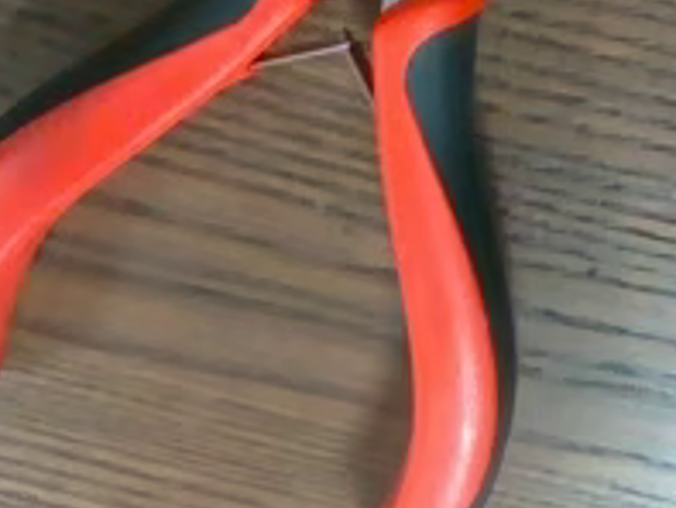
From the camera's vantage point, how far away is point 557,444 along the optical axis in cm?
14.4

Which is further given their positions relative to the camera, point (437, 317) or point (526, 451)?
point (526, 451)

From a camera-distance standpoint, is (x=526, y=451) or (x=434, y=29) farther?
(x=526, y=451)

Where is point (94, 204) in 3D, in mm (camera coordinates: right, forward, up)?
(-28, 145, 6)

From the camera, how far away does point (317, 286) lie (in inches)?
5.59

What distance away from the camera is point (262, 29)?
0.12 meters

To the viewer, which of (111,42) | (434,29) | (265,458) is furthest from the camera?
(265,458)

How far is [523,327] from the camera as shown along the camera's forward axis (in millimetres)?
137

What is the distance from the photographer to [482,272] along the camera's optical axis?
12.4cm

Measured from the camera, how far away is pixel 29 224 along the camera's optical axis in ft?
0.44

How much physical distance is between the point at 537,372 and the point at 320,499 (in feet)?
0.12

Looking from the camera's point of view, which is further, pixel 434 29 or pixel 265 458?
pixel 265 458

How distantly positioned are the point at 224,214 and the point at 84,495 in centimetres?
5.1

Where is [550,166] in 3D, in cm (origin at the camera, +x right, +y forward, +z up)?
(2.4, 12.6, 1.0)

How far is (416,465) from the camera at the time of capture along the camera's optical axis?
5.35 inches

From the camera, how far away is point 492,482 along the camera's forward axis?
139mm

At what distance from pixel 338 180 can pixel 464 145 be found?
0.02m

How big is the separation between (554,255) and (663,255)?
0.01 m

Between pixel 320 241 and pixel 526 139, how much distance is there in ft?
0.09

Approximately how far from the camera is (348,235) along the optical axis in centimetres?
13.7

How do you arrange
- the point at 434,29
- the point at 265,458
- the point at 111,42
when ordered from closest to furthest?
the point at 434,29 → the point at 111,42 → the point at 265,458

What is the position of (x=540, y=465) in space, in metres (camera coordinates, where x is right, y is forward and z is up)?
(0.027, 0.146, -0.028)

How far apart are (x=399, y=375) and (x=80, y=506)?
0.05m
